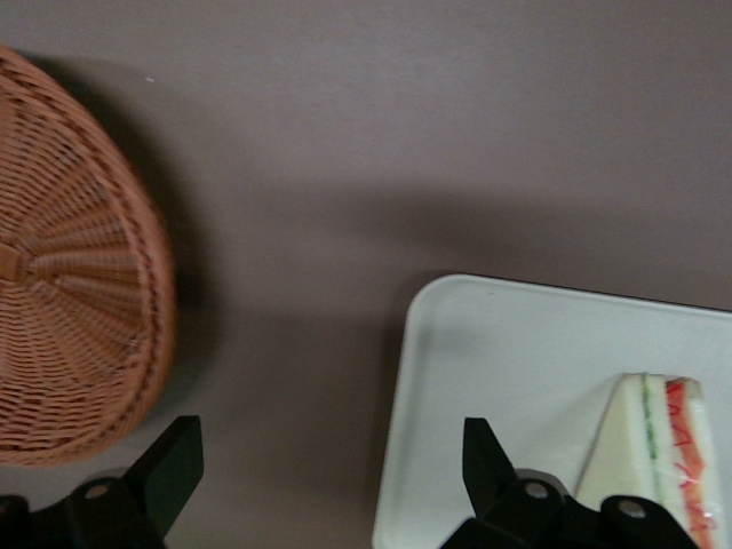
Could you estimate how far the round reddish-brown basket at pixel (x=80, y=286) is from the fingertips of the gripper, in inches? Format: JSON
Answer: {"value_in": 10}
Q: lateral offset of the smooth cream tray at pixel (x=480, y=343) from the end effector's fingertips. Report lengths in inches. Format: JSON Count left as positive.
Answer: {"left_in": -4}
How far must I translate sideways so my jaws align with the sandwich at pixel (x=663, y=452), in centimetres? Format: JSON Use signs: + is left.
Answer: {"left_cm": -20}
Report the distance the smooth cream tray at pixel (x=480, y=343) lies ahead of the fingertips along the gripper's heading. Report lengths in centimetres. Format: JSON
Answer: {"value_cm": 14}
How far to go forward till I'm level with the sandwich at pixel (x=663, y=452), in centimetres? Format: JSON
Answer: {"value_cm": 10}
